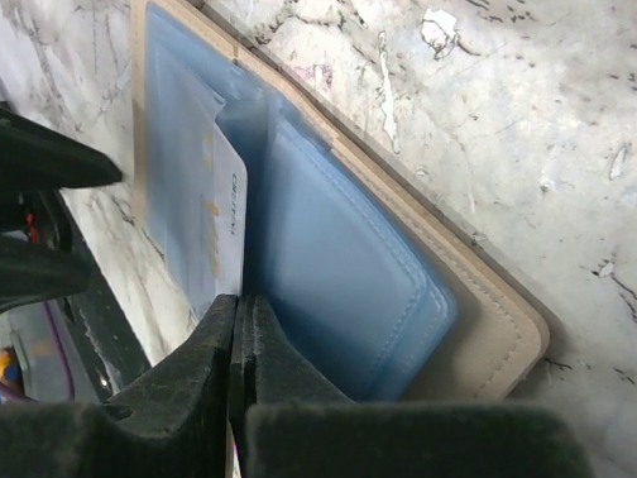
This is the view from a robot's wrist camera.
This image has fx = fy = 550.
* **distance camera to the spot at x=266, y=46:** 14.1 centimeters.
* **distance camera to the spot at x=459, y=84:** 9.9 centimeters.
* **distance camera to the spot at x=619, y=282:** 8.5 centimeters.
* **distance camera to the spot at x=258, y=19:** 14.1 centimeters.
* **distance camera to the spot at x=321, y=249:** 12.5 centimeters.
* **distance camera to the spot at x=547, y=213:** 9.1 centimeters.
